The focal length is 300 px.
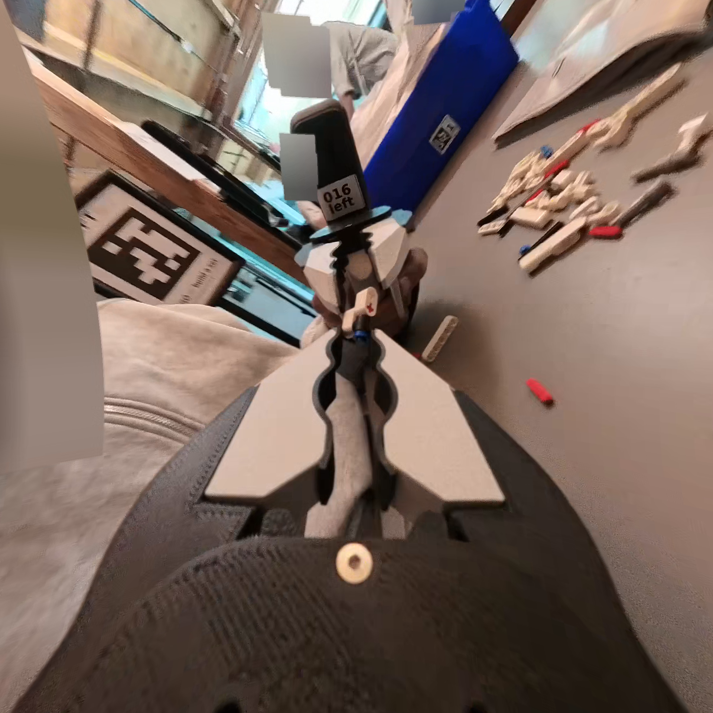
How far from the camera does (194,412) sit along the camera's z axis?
0.235 metres

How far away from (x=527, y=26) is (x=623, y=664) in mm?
744

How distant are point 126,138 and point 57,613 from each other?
2.064 m

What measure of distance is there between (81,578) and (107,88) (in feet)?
15.807

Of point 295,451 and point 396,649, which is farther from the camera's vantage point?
point 295,451

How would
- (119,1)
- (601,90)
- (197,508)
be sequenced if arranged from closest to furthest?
(197,508) → (601,90) → (119,1)

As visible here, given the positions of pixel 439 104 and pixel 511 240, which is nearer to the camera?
pixel 511 240

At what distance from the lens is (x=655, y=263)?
12.7 centimetres

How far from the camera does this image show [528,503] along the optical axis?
0.207ft

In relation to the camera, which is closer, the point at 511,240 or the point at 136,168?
the point at 511,240

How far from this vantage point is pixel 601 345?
0.424 ft

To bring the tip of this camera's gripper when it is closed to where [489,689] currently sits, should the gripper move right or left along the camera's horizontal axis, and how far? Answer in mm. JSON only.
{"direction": "right", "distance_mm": 17}

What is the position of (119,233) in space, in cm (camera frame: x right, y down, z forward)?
(-47.5, -24.6, 59.8)

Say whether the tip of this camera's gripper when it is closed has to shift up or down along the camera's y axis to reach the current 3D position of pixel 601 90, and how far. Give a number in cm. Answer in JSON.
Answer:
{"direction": "up", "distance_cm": 17.6}

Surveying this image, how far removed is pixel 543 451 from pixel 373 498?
0.123 meters

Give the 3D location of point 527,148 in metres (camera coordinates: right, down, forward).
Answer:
(0.157, -0.191, 0.274)

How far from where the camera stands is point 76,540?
0.503 ft

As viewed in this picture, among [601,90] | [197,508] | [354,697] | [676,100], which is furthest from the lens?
[601,90]

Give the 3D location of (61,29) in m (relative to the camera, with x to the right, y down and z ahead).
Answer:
(-2.447, -2.715, 2.484)

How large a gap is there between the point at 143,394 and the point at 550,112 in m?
0.417

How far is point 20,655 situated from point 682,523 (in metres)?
0.241

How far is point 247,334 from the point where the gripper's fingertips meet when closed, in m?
0.200

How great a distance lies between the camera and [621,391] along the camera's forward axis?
0.375 ft

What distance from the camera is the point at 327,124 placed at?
221 mm

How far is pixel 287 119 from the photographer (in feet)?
15.317

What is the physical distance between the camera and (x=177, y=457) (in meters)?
0.072

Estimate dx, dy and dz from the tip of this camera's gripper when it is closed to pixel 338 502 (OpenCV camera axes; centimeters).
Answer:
(-1.2, 10.9, 4.1)
